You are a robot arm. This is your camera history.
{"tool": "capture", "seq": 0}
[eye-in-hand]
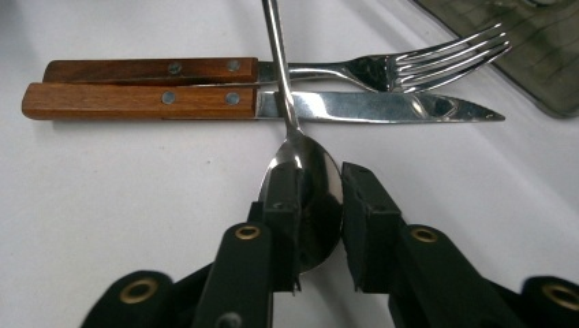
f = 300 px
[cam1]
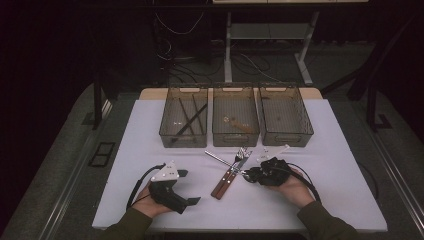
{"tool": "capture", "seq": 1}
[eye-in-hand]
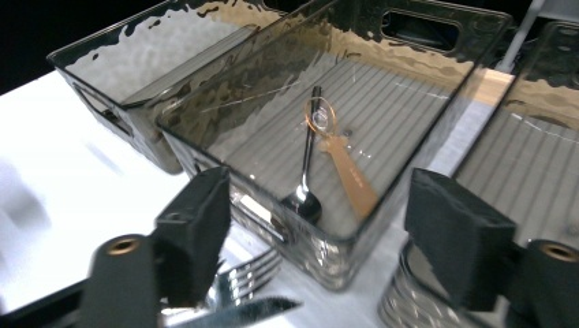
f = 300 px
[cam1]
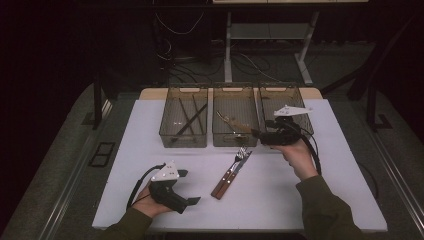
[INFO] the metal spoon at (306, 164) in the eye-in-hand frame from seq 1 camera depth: 257 mm.
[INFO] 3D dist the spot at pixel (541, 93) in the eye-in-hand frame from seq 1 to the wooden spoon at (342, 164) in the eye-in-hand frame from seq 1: 198 mm.
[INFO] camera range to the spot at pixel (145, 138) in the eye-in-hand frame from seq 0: 130 mm.
